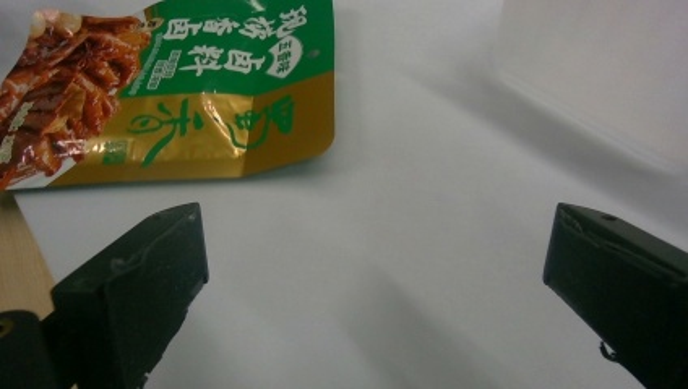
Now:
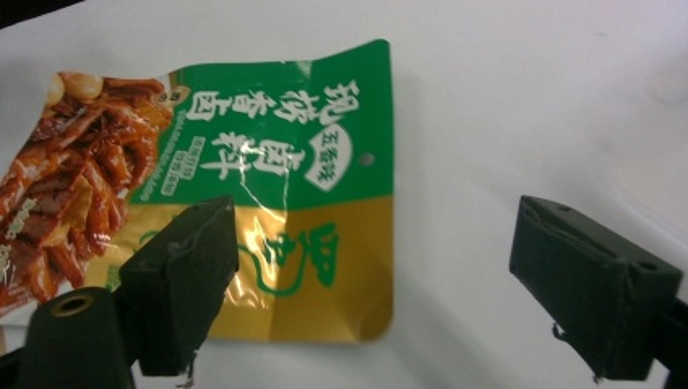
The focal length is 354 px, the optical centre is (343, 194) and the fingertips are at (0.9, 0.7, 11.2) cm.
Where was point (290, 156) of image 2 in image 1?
[253, 61]
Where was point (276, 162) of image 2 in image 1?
[242, 65]
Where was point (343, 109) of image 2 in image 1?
[294, 25]
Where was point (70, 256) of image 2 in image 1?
[70, 138]
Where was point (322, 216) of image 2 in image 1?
[280, 93]
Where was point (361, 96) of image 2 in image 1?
[308, 15]
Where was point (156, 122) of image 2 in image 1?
[136, 43]
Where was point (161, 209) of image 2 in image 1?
[148, 99]
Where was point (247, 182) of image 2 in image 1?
[219, 77]
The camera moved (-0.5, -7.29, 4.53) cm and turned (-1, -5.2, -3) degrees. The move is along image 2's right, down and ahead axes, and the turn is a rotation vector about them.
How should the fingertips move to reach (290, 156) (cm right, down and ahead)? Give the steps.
In image 1: (253, 61)
Lens distortion: small
Without the rotation = (253, 61) rotated by (1, 5.2, 3) degrees = (293, 53)
Parallax in y = 53 - 156 = -103 px
Pixels from centre = 53 - 194 = -141 px
Depth = (focal length × move down - pixels from centre × move ahead) / parallax = (354 × (-7.29) - (-141) × 4.53) / (-103) = (-2580.66 - (-638.73)) / (-103) = -1941.93 / (-103) = 18.9 cm
Right of the camera = (x - centre x) × depth / focal length = (290 - 343) × 18.9 / 354 = -2.8 cm
Down from the camera = (y - centre y) × depth / focal length = (156 - 194) × 18.9 / 354 = -2.0 cm
Offset = (right, down, depth) - fingertips = (-2.8, -2.0, 18.9) - (0.9, 0.7, 11.2) = (-3.7, -2.7, 7.7) cm
Between the fingers? no
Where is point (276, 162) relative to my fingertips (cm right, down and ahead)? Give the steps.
In image 1: (242, 65)
Lens distortion: small
Without the rotation = (242, 65) rotated by (1, 5.2, 3) degrees = (282, 56)
Parallax in y = 56 - 162 = -106 px
Pixels from centre = 56 - 194 = -138 px
Depth = (focal length × move down - pixels from centre × move ahead) / parallax = (354 × (-7.29) - (-138) × 4.53) / (-106) = (-2580.66 - (-625.14)) / (-106) = -1955.52 / (-106) = 18.4 cm
Right of the camera = (x - centre x) × depth / focal length = (276 - 343) × 18.4 / 354 = -3.5 cm
Down from the camera = (y - centre y) × depth / focal length = (162 - 194) × 18.4 / 354 = -1.7 cm
Offset = (right, down, depth) - fingertips = (-3.5, -1.7, 18.4) - (0.9, 0.7, 11.2) = (-4.4, -2.4, 7.2) cm
Between the fingers? no
